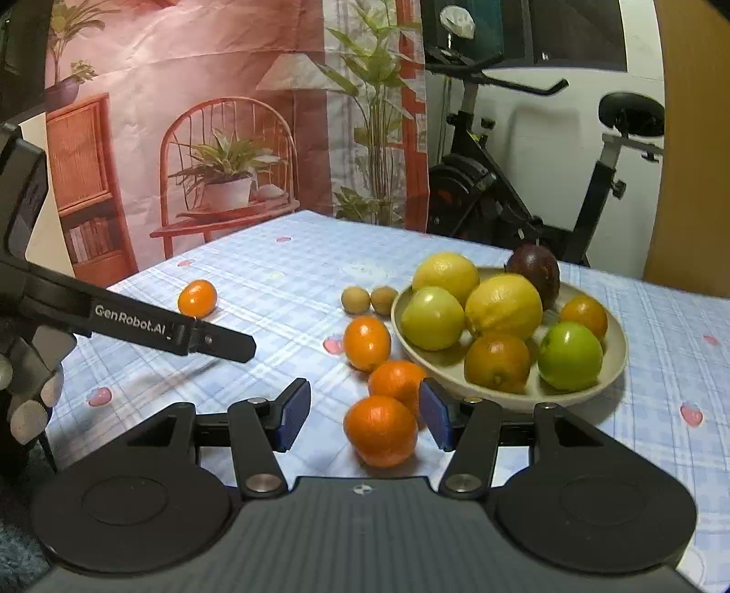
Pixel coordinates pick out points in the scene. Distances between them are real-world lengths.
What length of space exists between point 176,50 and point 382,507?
1.027 metres

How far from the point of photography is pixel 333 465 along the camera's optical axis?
16.4cm

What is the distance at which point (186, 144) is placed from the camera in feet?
2.495

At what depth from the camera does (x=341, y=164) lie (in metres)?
1.007

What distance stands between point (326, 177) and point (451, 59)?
2.232ft

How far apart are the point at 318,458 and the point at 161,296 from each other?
0.300 m

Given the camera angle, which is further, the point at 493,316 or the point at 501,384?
the point at 493,316

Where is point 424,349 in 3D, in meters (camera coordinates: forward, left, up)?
(0.237, -0.047, -0.034)

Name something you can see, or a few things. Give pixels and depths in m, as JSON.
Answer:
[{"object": "beige bowl", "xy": [614, 365], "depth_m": 0.187}, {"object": "lone orange", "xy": [197, 298], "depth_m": 0.299}]

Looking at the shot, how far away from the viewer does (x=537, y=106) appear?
3.336 feet

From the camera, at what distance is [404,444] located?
137 millimetres

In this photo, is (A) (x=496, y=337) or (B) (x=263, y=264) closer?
(A) (x=496, y=337)

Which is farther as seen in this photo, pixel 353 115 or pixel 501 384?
pixel 353 115

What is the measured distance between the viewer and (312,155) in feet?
3.130

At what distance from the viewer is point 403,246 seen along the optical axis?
47.3 centimetres

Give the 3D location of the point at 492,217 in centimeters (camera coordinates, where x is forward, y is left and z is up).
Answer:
(108.9, -45.8, 28.9)

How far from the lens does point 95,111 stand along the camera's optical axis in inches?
22.95

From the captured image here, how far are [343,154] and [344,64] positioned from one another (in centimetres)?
30.0
